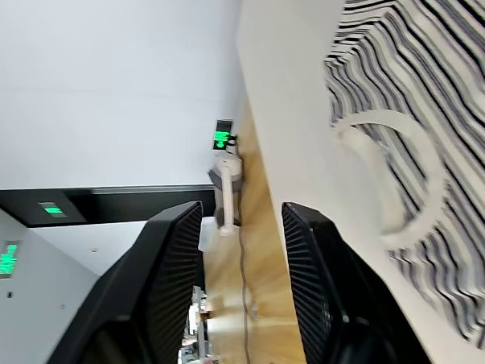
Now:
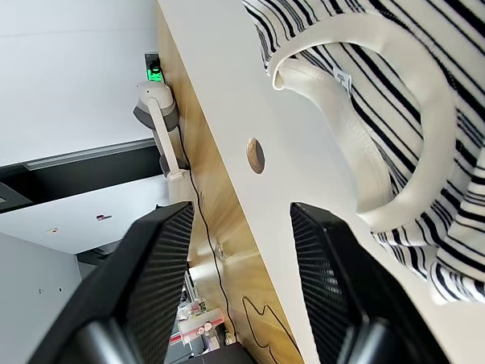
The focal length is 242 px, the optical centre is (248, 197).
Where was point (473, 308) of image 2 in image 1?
out of view
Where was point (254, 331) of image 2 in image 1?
out of view
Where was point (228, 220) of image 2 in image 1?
[270, 283]
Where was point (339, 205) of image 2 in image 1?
hidden
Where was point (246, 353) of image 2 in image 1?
out of view
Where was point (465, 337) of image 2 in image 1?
out of view
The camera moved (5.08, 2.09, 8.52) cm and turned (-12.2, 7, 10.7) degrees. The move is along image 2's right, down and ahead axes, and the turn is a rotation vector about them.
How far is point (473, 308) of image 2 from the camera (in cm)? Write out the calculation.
In image 1: out of view, so can't triangulate
Depth by eye ≈ 13.0 cm
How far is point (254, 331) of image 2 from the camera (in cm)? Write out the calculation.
In image 1: out of view, so can't triangulate
Depth by eye ≈ 55.3 cm
